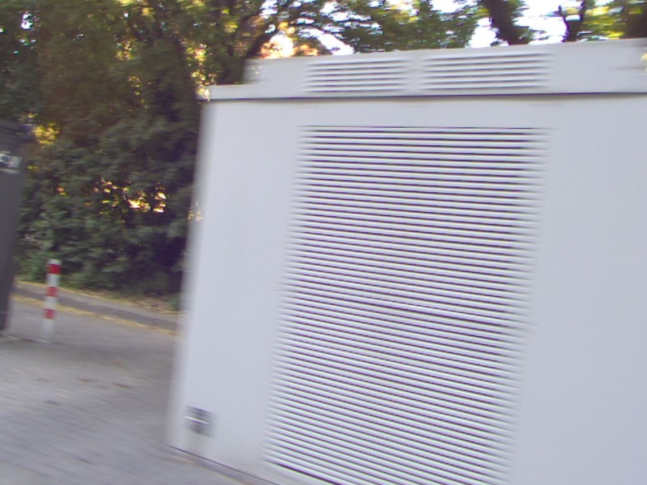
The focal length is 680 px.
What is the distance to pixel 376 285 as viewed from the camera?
3733mm

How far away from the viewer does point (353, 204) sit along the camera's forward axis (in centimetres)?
384

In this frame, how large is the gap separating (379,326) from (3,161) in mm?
5396

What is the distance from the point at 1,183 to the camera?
7.40 m

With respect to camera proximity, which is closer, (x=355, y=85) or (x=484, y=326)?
(x=484, y=326)

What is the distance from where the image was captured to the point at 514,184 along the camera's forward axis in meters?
3.40

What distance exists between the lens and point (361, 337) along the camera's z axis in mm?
3751

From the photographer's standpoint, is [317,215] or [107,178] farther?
[107,178]

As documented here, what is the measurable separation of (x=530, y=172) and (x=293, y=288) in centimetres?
149

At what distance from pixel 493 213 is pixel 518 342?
63cm

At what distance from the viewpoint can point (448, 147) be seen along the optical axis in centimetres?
356

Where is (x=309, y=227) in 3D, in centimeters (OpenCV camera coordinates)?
(-9, -8, 399)

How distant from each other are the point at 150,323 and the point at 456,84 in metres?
7.01

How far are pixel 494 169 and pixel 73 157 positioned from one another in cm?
1033

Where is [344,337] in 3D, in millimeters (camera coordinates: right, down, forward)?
(122, 518, 3811)

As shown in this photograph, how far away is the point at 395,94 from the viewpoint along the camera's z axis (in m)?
3.72

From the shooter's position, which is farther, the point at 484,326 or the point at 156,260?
the point at 156,260

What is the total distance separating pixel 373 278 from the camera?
3.75 metres

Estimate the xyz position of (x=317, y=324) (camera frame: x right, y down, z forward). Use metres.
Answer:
(-0.03, 0.45, 3.92)

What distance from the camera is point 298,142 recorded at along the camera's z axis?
4.06m

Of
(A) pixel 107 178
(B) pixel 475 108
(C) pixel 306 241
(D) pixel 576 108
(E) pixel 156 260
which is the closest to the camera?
(D) pixel 576 108

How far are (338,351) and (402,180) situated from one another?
982 mm

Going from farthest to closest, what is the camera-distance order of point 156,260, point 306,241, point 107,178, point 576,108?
point 156,260
point 107,178
point 306,241
point 576,108
